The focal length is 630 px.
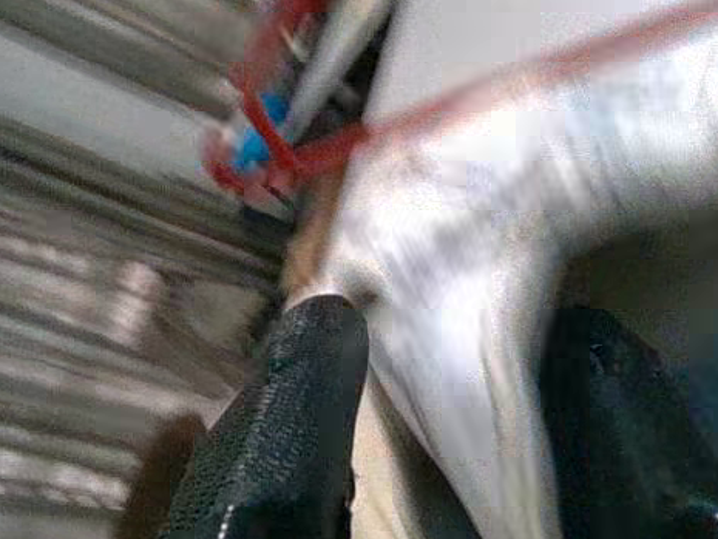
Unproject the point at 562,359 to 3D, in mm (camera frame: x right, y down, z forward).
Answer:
(24, 11, 71)

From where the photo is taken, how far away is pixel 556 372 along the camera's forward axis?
0.233ft

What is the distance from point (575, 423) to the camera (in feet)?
0.217

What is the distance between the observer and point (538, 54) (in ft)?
1.660

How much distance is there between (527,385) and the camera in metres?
0.073

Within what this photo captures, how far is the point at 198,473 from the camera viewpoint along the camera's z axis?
6.2cm

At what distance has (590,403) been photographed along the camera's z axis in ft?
0.216

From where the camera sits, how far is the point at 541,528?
7.0 centimetres

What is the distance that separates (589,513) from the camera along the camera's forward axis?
6.2 cm

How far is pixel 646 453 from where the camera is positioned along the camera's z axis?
0.059 metres
